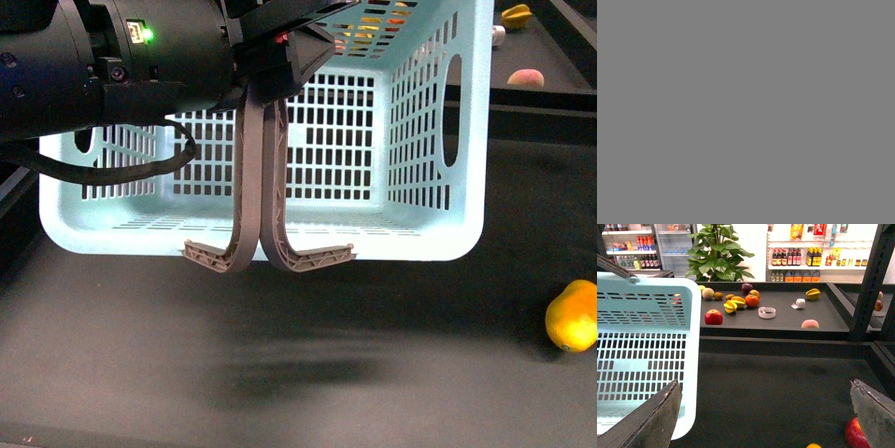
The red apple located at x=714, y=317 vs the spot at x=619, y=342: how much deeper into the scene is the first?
Around 49.1 centimetres, I think.
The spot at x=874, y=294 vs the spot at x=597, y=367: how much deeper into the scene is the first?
Around 22.3 centimetres, I think.
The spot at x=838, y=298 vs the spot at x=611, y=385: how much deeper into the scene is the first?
Around 69.0 centimetres, I think.
